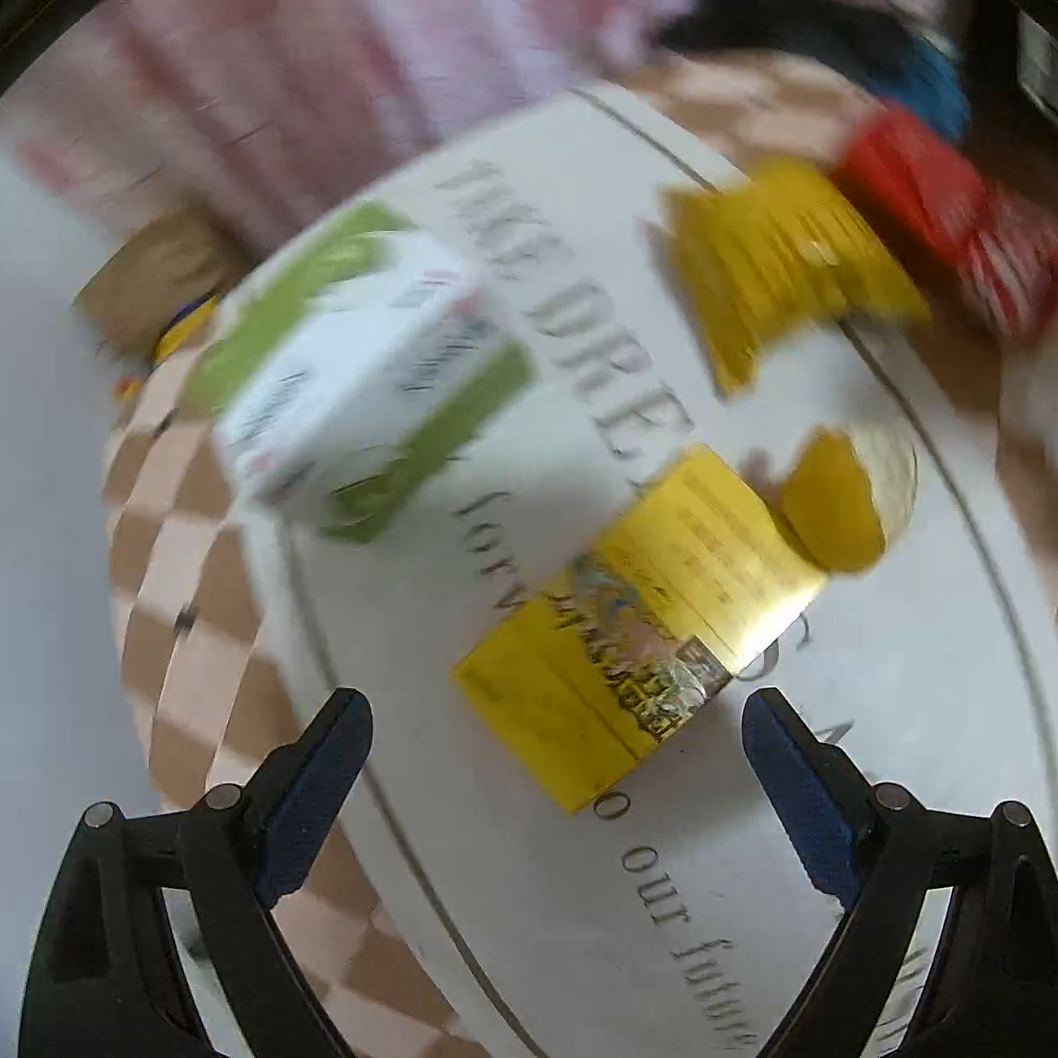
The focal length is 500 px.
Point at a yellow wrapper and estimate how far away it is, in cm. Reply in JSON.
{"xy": [693, 582], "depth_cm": 11.7}
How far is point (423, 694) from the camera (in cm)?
13.9
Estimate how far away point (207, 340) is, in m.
0.202
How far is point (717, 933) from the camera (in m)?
0.107
